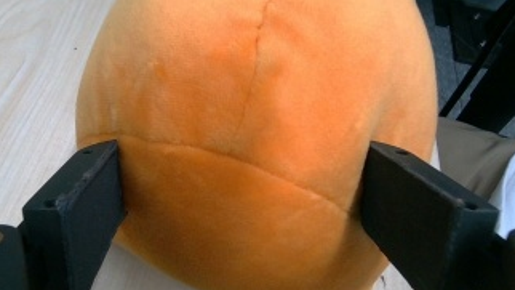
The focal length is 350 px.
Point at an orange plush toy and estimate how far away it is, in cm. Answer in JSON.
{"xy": [261, 68], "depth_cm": 7.6}
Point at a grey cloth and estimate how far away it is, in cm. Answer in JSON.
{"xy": [477, 151], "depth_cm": 31.0}
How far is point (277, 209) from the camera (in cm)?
7.7
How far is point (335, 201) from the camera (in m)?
0.080
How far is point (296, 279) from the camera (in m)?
0.081
